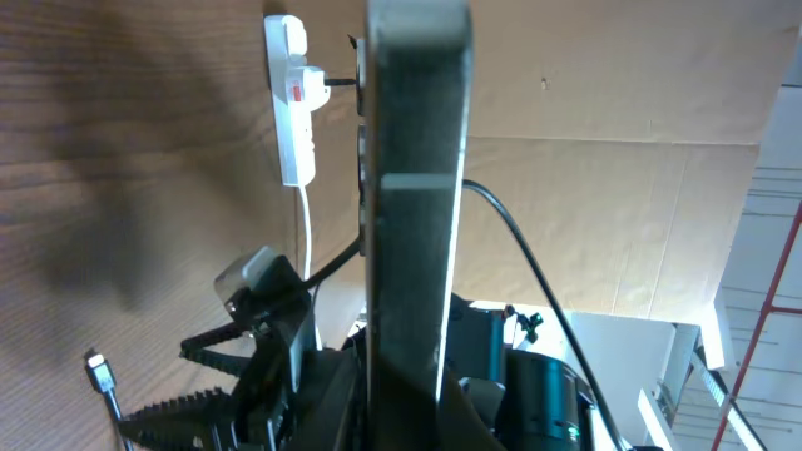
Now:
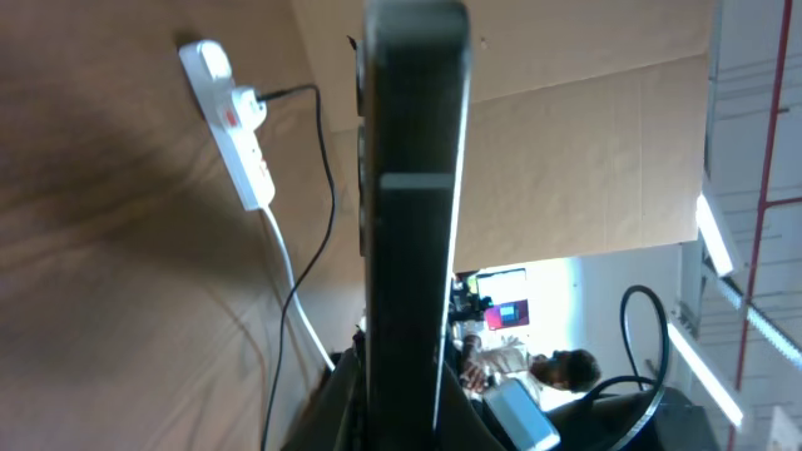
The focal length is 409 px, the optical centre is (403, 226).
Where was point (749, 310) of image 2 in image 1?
[731, 409]
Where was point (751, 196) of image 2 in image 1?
[757, 296]
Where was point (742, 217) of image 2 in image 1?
[744, 315]
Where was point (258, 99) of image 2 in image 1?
[325, 82]
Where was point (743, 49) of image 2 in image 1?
[781, 152]
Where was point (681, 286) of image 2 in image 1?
[666, 369]
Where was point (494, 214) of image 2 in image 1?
[511, 251]
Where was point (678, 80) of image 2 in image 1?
[724, 165]
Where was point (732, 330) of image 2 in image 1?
[709, 426]
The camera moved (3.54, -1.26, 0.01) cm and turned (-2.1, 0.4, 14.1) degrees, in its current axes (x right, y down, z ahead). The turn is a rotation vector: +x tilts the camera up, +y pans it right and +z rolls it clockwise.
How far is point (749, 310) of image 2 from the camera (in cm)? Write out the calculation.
Match in image 1: (731, 409)
Lens distortion: small
Without the rotation = (731, 409) rotated by (2.1, -0.4, -14.1) degrees = (755, 307)
Shift in x = 755 − 749 = 6 px, too small to triangulate
Estimated depth ≈ 294.4 cm
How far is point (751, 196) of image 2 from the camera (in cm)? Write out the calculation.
Match in image 1: (757, 296)
Lens distortion: small
Without the rotation = (757, 296) rotated by (2.1, -0.4, -14.1) degrees = (756, 193)
Shift in x = 756 − 751 = 5 px, too small to triangulate
Estimated depth ≈ 291.9 cm
